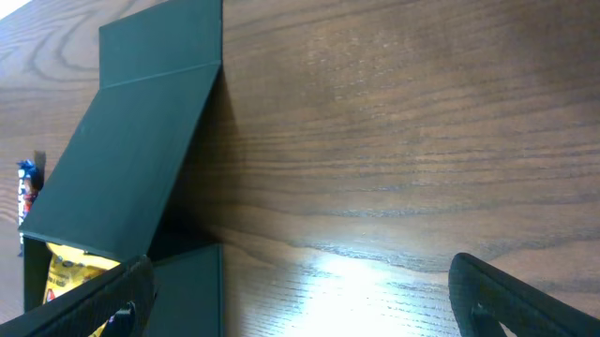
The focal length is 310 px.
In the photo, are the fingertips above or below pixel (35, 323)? Above.
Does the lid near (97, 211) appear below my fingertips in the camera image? No.
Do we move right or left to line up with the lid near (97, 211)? Left.
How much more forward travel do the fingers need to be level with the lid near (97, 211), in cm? 14.8 cm.
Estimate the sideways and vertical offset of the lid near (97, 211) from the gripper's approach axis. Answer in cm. Left: 17.3 cm, then down: 7.1 cm.
